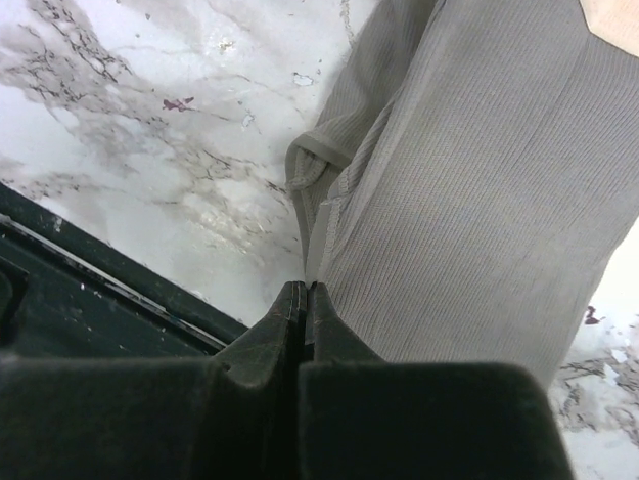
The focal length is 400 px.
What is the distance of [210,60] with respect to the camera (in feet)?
0.59

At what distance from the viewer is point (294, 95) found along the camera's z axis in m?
0.18

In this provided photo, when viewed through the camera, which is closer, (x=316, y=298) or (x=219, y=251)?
(x=316, y=298)

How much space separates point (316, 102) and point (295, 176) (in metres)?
0.04

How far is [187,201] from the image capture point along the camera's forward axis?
7.51 inches

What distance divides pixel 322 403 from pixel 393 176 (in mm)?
152

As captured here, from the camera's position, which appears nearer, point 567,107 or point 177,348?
point 567,107

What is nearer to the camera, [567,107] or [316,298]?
[316,298]

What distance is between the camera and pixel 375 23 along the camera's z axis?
173 mm

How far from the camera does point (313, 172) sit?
0.18 m

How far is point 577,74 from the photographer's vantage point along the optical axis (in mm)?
166

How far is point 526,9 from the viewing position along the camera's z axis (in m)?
0.16

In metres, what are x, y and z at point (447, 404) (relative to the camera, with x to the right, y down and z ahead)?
(0.010, 0.013, 0.032)

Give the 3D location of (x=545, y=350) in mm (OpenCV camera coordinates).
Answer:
(109, 53, 191)

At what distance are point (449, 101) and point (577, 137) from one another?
0.188 ft

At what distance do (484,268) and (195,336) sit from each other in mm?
144

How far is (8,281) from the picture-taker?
0.20 metres

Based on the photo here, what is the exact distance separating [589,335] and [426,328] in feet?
0.28

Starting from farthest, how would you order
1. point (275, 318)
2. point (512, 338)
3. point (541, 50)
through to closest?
1. point (512, 338)
2. point (541, 50)
3. point (275, 318)

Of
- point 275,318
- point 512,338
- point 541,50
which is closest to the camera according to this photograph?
point 275,318

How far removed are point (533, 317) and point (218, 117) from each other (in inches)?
6.86

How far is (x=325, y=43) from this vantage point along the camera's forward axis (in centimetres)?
17.7

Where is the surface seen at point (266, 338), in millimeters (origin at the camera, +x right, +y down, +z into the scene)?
(-12, 23, 92)
